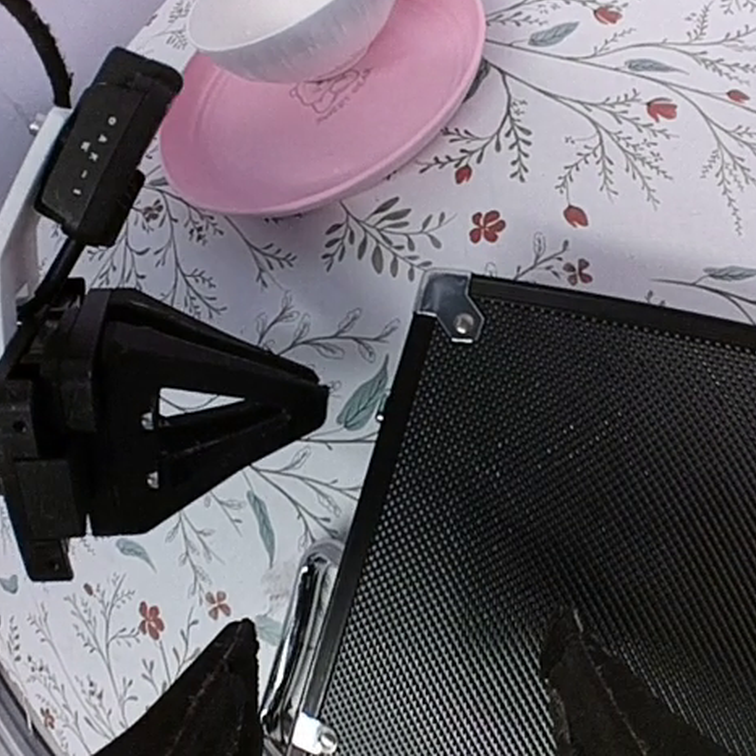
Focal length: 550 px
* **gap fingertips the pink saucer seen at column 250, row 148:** 27.6 centimeters
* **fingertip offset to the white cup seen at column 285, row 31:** 5.0 centimeters to the left, 13.2 centimeters up and 19.8 centimeters forward
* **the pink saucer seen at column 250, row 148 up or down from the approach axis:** up
